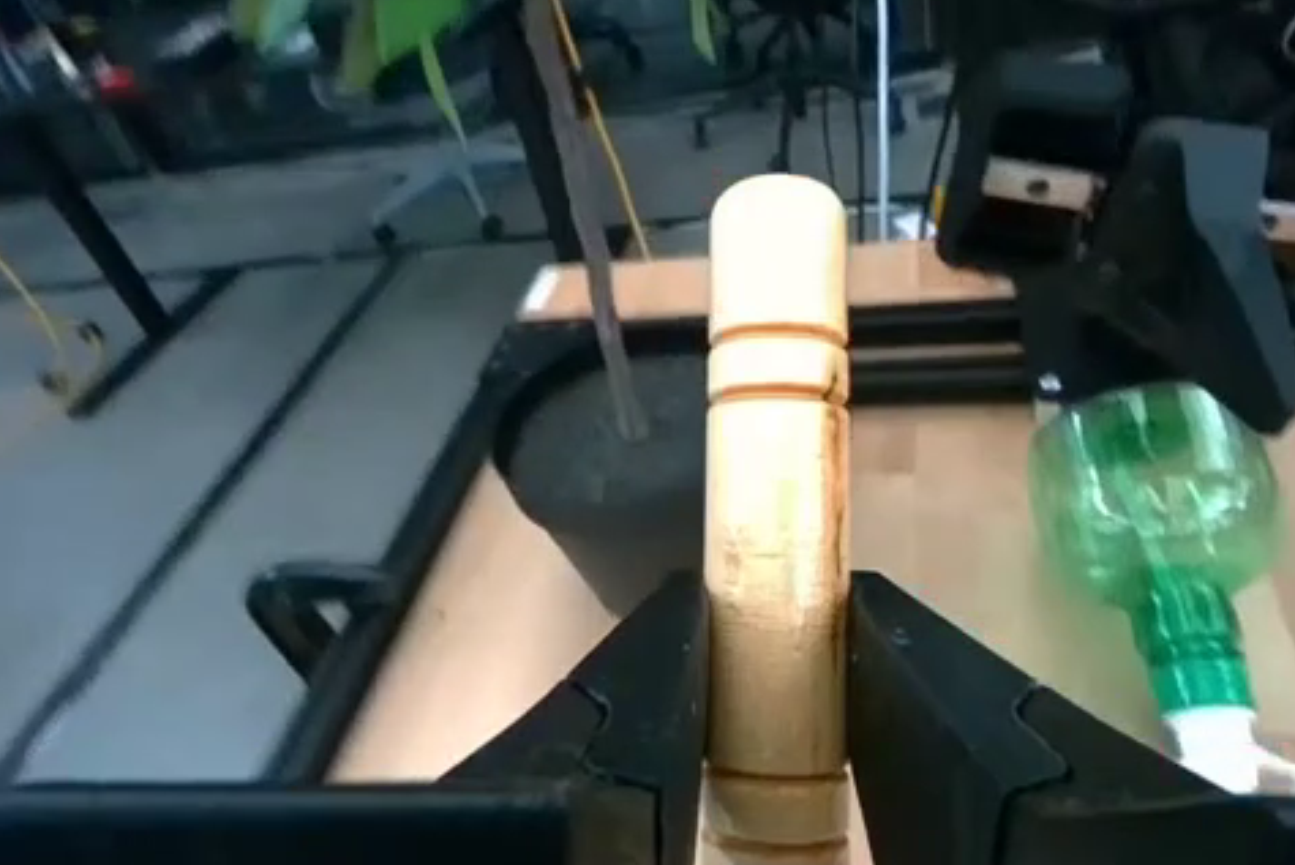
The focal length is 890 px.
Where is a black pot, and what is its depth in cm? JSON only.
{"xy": [603, 489], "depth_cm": 33.6}
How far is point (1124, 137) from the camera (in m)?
0.23
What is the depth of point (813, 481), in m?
0.10
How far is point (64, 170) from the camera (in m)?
2.29
